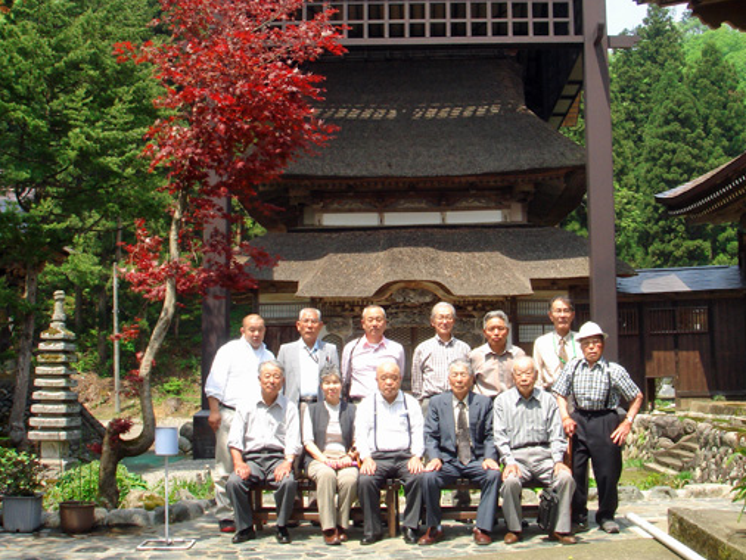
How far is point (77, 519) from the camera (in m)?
7.04
